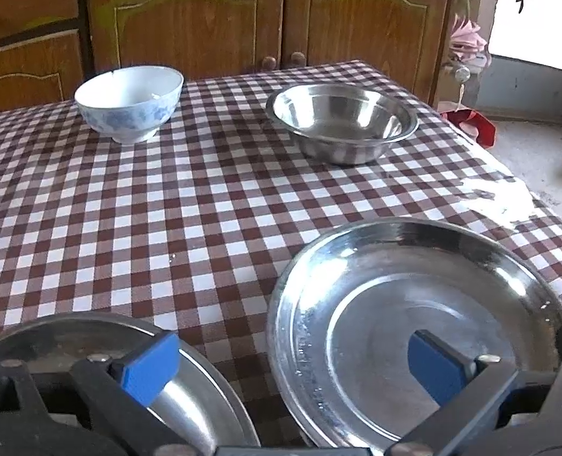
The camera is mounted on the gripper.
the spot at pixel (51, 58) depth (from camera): 25 inches
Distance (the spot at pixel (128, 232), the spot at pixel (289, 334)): 7 inches
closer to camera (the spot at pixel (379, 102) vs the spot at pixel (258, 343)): The spot at pixel (258, 343)
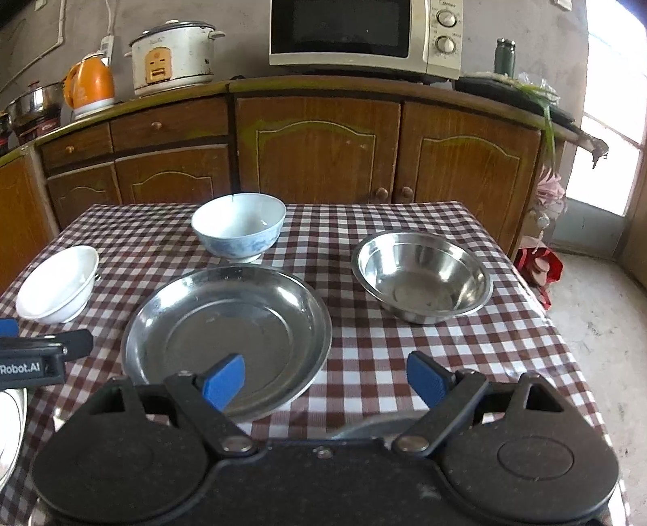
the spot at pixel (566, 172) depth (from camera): 39 inches
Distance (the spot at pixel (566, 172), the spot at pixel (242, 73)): 58 inches
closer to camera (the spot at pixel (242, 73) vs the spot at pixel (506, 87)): The spot at pixel (506, 87)
